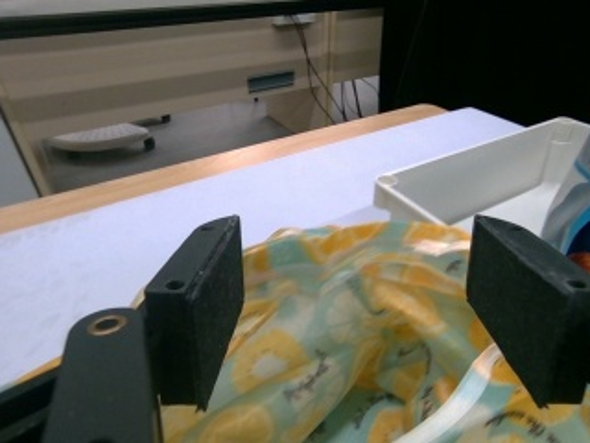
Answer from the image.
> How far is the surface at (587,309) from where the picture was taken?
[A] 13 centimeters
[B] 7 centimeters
[B] 7 centimeters
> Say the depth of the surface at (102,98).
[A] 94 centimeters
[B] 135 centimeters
[B] 135 centimeters
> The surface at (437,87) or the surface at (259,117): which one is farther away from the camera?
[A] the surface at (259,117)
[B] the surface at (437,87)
[A] the surface at (259,117)
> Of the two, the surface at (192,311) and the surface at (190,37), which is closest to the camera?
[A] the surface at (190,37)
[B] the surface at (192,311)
[B] the surface at (192,311)
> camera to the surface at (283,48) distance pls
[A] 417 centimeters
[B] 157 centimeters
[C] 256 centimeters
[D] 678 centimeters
[B] 157 centimeters
